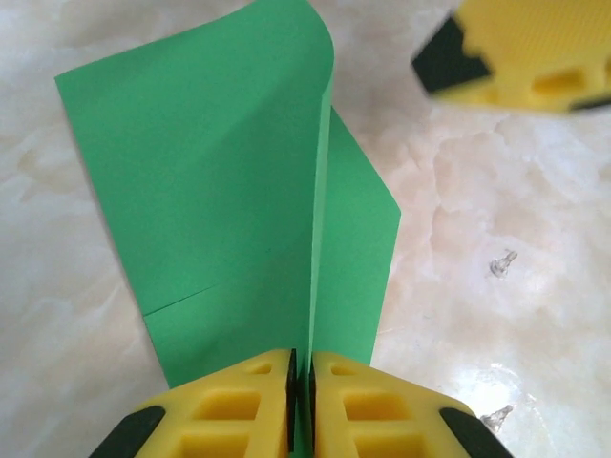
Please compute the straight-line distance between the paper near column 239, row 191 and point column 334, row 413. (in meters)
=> 0.085
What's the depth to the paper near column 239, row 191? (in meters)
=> 0.130
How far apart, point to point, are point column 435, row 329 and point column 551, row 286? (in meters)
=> 0.051
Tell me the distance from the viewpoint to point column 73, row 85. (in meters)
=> 0.140
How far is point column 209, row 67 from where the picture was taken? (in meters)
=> 0.149
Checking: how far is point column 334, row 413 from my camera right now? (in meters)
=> 0.063
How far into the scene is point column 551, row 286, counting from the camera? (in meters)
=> 0.137
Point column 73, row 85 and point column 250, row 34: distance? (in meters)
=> 0.073
